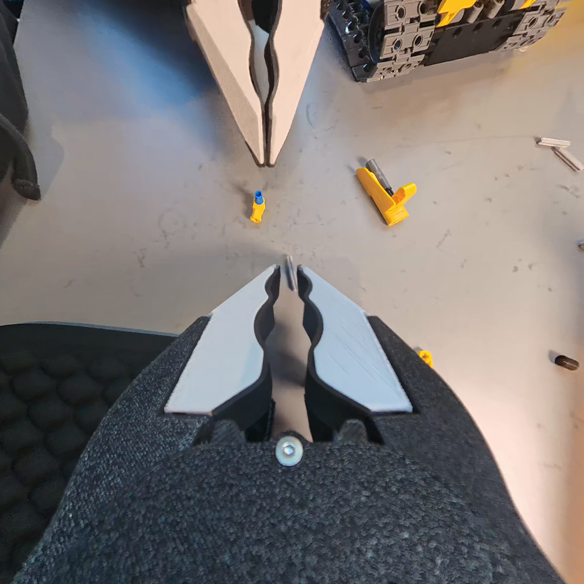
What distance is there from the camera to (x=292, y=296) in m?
0.159

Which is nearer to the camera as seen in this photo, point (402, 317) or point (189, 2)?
point (189, 2)

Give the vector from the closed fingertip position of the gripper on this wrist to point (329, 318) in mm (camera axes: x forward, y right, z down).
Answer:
(-58, 14, 25)

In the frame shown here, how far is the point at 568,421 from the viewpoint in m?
0.156

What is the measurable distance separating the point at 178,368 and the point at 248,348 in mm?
22

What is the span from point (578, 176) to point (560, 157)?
21 millimetres

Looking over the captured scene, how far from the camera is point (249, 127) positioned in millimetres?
126

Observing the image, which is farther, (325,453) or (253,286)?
(253,286)

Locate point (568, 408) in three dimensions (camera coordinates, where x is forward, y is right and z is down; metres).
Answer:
(0.158, 0.178, 0.075)

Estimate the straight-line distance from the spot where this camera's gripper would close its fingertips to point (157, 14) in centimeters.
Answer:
23.2

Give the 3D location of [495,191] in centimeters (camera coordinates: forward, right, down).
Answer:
(18.4, 15.4, -7.5)

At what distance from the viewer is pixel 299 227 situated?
0.552ft

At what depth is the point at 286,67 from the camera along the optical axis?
0.116 metres

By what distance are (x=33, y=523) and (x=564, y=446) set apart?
0.949ft

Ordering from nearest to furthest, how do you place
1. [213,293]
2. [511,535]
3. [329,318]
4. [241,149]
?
[511,535] < [329,318] < [213,293] < [241,149]

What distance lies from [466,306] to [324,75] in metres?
0.204

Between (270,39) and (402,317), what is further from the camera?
(402,317)

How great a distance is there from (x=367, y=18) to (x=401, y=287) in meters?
0.212

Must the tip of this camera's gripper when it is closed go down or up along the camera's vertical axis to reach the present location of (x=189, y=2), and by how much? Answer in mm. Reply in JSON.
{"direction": "up", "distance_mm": 103}

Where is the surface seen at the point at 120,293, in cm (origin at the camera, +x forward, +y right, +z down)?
(15.1, -10.6, 0.1)

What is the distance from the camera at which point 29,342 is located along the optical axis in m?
0.125

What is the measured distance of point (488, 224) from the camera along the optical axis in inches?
7.04

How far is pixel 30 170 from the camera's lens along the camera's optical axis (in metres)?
0.151

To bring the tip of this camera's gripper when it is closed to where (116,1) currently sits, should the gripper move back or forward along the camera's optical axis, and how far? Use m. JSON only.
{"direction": "forward", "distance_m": 0.038}

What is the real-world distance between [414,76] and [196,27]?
180 mm

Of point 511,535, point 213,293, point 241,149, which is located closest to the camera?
point 511,535

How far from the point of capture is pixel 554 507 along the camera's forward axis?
0.146m
